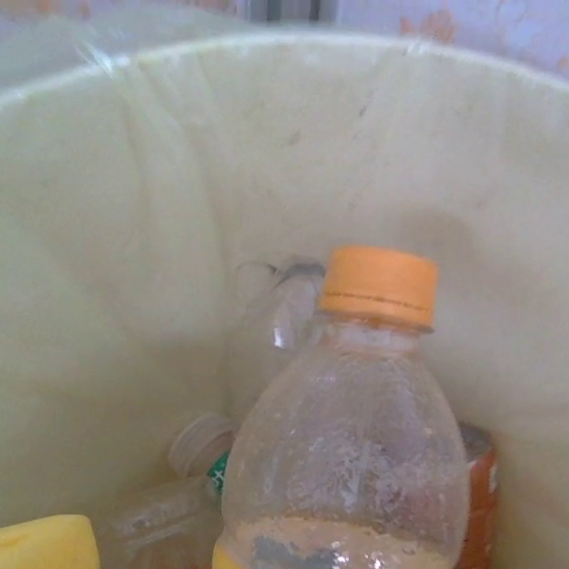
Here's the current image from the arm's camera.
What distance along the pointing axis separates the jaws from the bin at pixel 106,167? 7.0 cm
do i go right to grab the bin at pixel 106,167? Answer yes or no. No
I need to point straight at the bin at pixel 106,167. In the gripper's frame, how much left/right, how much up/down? 6.4 cm to the left and 5.0 cm up
